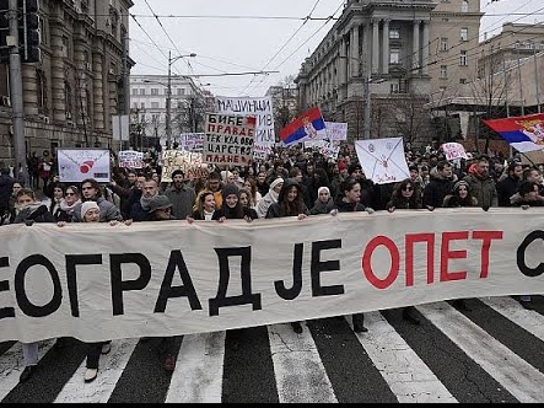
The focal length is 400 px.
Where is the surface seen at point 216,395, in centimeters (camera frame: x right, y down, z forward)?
(-48, 164, 357)

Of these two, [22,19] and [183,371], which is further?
[22,19]

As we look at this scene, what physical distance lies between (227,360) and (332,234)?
1685 mm

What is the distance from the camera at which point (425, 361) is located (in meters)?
4.09

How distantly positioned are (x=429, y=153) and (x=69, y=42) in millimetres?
26136

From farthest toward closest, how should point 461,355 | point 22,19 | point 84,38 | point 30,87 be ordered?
point 84,38, point 30,87, point 22,19, point 461,355

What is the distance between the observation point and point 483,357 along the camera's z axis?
165 inches

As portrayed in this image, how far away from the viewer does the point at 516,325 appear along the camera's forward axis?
492 cm

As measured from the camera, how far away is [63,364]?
13.1ft

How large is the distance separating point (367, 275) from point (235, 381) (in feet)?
5.91

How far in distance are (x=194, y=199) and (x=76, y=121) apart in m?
28.0

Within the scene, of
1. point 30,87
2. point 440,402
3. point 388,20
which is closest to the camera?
point 440,402

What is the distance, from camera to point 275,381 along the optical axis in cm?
373

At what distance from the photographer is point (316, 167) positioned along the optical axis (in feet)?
34.6

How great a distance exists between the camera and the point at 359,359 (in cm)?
412

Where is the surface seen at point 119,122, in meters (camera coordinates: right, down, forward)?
(-5.44, -2.92, 14.07)

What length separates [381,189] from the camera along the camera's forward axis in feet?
27.5

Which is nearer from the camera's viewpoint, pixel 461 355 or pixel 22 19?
pixel 461 355

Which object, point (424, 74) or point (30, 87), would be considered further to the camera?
point (424, 74)

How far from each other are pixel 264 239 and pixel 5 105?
20959 mm

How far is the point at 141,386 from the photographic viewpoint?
12.0 ft

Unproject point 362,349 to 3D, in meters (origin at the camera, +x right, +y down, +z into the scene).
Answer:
(0.94, 1.51, 4.32)

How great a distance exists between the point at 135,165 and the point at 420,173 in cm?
882
